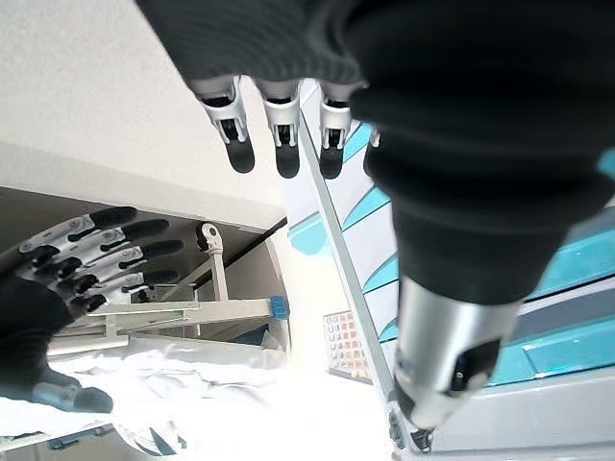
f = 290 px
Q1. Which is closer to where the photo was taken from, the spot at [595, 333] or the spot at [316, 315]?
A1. The spot at [595, 333].

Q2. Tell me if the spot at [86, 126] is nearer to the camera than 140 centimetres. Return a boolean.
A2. True

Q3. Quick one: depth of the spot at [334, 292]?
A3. 127.8 centimetres.

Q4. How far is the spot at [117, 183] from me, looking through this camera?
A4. 103.8 centimetres.

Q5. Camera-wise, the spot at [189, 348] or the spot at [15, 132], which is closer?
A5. The spot at [15, 132].

